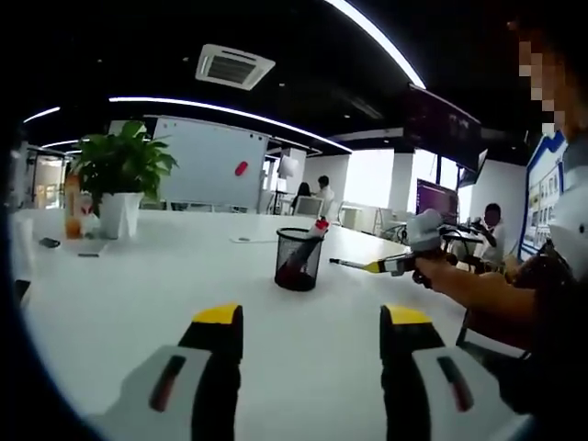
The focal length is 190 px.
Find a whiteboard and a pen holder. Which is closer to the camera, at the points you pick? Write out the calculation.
Whiteboard: at (209, 151), depth: about 118.9 cm
Pen holder: at (299, 250), depth: about 32.4 cm
Compare the depths: 32.4 < 118.9
Answer: pen holder
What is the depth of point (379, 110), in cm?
319.9
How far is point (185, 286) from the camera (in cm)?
27.1
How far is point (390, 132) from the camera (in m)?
4.091
